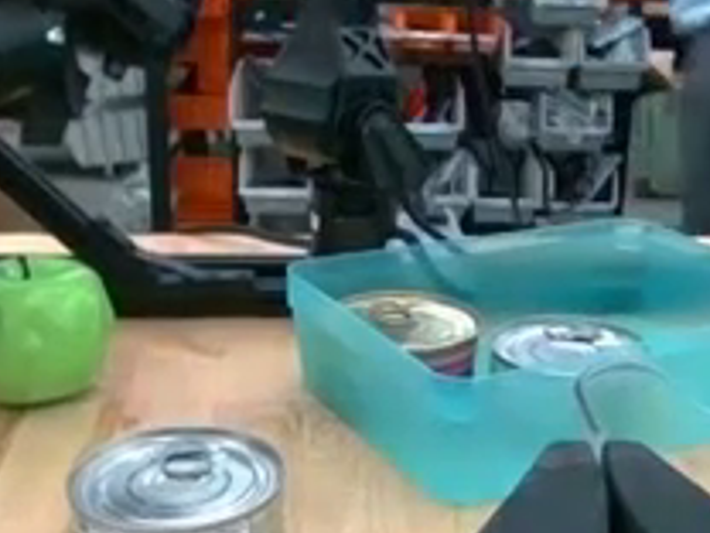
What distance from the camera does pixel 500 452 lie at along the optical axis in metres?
0.486

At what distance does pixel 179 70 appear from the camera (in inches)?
107.31

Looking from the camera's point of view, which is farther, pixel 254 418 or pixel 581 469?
pixel 254 418

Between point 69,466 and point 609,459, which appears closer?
point 609,459

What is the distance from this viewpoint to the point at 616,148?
91.65 inches

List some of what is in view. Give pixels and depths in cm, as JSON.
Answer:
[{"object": "green apple", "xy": [29, 322], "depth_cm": 57.0}]

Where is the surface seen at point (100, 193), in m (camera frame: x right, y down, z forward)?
(-0.651, -0.188, 2.983)

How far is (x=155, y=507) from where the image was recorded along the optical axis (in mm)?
436

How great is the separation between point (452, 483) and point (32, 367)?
22.5cm

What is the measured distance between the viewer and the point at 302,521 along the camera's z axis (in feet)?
1.600

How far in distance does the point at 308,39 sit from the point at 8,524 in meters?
0.341

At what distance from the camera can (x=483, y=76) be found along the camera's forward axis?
88.82 inches

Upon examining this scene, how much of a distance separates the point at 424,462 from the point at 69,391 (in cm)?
20.2

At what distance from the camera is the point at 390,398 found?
51.9cm

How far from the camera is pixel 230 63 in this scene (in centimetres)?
261.1

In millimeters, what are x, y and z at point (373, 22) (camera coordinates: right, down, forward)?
(14, -153, 703)

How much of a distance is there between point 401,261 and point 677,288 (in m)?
0.177

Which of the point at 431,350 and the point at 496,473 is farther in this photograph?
the point at 431,350
